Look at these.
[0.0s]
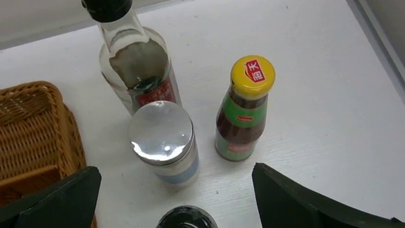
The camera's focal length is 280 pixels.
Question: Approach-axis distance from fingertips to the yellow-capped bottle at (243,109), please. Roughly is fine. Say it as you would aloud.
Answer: Eighty-four millimetres.

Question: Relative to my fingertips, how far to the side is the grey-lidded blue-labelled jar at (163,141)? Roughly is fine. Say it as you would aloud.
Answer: Thirteen millimetres left.

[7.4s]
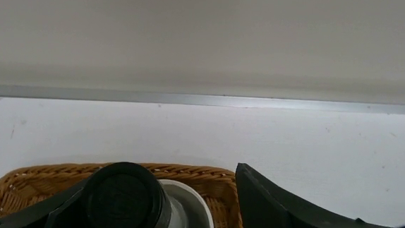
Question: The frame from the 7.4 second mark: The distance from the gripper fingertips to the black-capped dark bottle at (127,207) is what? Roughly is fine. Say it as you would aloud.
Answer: Fifty-six millimetres.

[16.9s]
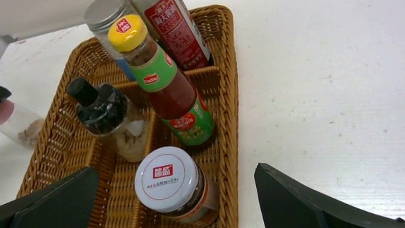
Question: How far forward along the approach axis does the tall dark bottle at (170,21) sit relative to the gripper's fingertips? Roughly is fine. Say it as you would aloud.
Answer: Two hundred twenty-three millimetres.

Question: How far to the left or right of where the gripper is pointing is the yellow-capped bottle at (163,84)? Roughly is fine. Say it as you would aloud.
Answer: Fourteen millimetres left.

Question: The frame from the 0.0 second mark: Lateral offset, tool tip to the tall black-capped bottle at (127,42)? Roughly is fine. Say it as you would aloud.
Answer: Thirty-seven millimetres left.

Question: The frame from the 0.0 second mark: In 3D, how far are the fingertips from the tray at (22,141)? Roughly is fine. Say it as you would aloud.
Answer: Three hundred forty-three millimetres.

